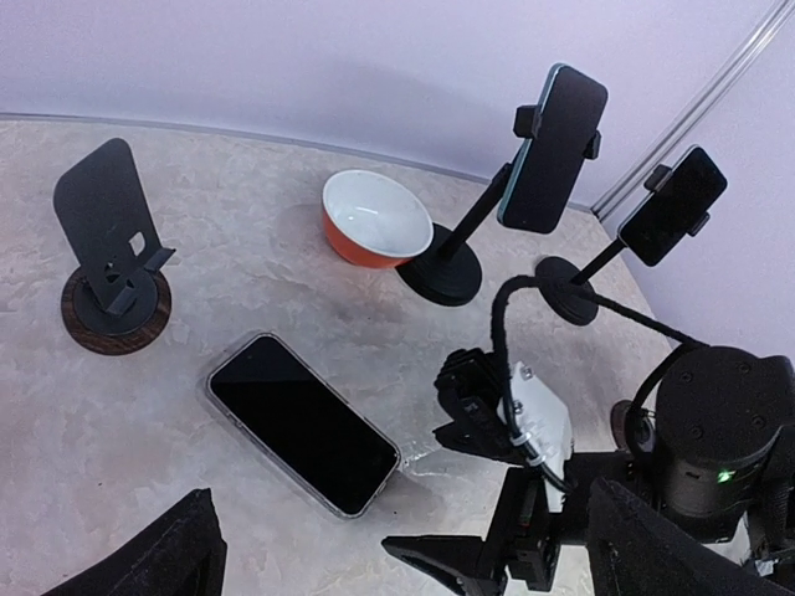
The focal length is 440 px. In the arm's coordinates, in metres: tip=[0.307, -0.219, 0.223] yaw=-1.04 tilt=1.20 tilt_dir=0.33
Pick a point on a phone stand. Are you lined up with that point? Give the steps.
Phone stand: at (117, 294)
Spot straight below the gripper: (255, 565)
Gap right in the picture ≈ -0.129 m
Gap up in the picture ≈ 0.143 m
Picture right, in the arm's axes = (cos(yaw), sin(yaw)) = (cos(-1.04), sin(-1.04)) = (0.506, -0.862)
Picture up, in the arm's axes = (-sin(yaw), cos(yaw)) = (0.862, 0.506)
Move = gap right × picture right + gap up × picture up = -0.129 × (0.506, -0.862) + 0.143 × (0.862, 0.506) = (0.058, 0.184) m
Target = tip + move = (0.307, -0.219) + (0.058, 0.184) = (0.365, -0.035) m
Distance to move = √(0.058² + 0.184²) = 0.193 m
Lined up (within 0.02 m)? 0.193 ≥ 0.02, so no
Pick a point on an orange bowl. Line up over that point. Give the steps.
Orange bowl: at (377, 224)
Spot straight below the gripper: (255, 565)
Gap right in the picture ≈ 0.070 m
Gap up in the picture ≈ 0.339 m
Picture right, in the arm's axes = (cos(yaw), sin(yaw)) = (cos(-1.04), sin(-1.04)) = (0.506, -0.862)
Picture up, in the arm's axes = (-sin(yaw), cos(yaw)) = (0.862, 0.506)
Move = gap right × picture right + gap up × picture up = 0.070 × (0.506, -0.862) + 0.339 × (0.862, 0.506) = (0.328, 0.111) m
Target = tip + move = (0.307, -0.219) + (0.328, 0.111) = (0.635, -0.108) m
Distance to move = √(0.328² + 0.111²) = 0.346 m
Already lined up (within 0.02 m)? 0.346 ≥ 0.02, so no
